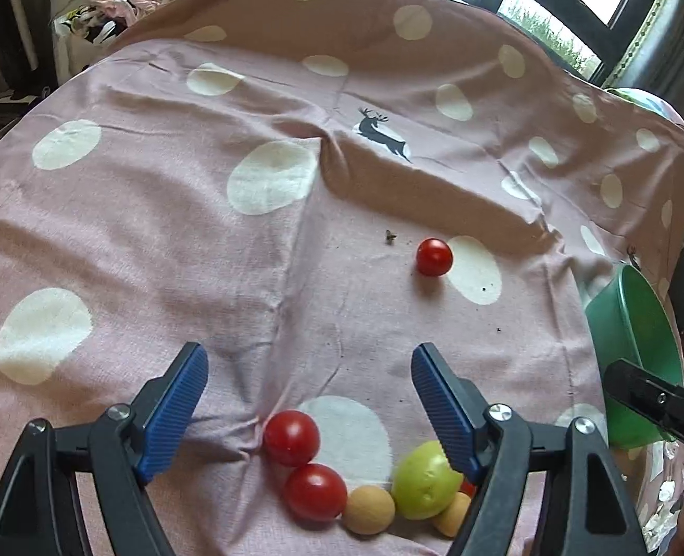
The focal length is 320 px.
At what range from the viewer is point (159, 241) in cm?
17.5

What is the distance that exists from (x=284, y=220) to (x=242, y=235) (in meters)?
0.027

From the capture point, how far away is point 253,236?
18.0cm

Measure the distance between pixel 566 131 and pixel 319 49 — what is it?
0.477 m

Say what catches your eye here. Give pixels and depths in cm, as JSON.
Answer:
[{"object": "green fruit", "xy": [424, 479], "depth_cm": 12.6}, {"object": "pink dotted cloth", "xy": [157, 225], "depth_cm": 17.9}, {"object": "lone tomato", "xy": [434, 257], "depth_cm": 22.4}]

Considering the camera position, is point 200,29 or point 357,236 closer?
point 357,236

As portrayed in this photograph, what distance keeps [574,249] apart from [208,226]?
43.5 cm

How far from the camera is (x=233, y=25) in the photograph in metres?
0.366

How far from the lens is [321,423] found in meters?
0.156

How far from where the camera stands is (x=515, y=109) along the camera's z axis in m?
0.435

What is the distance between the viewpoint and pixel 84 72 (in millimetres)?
225

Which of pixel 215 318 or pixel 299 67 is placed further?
pixel 299 67

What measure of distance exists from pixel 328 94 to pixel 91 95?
27.5cm

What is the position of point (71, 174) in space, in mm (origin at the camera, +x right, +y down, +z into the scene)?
(-204, -78, 169)

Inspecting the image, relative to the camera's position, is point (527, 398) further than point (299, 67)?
No

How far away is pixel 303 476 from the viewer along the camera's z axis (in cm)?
12.0

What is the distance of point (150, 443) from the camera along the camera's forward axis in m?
0.062

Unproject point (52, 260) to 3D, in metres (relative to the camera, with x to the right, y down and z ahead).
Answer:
(-0.176, -0.008, 0.136)
